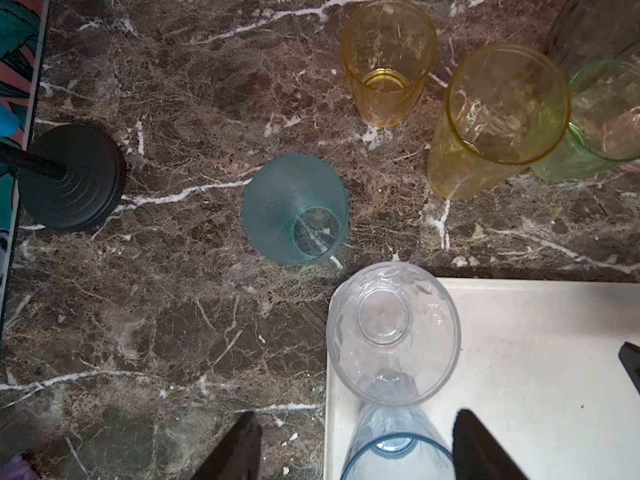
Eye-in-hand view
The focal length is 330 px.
> Estimate the straight-line distance from the gripper tips to the teal tumbler at (x=295, y=201). Tell me briefly.
18.0 centimeters from the fingertips.
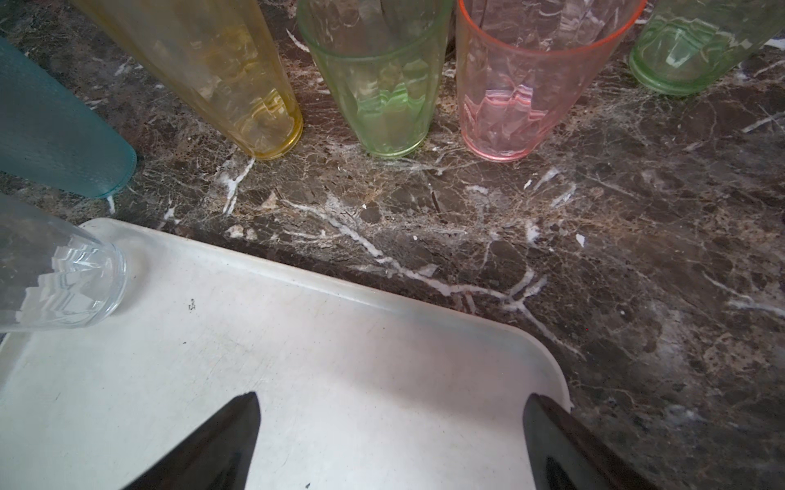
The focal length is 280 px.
> Estimate the straight-line distance from the gripper tips to the tall green tumbler at (x=699, y=38). Tell me briefly.
27.6 centimeters from the fingertips.
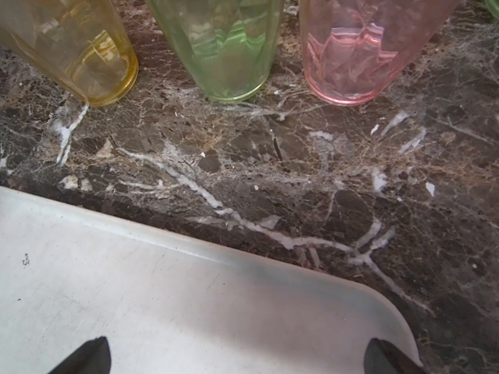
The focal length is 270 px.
> Estimate the straight-line distance from the gripper tips to the tall green tumbler at (x=213, y=0). Tell me briefly.
13.6 centimeters from the fingertips.
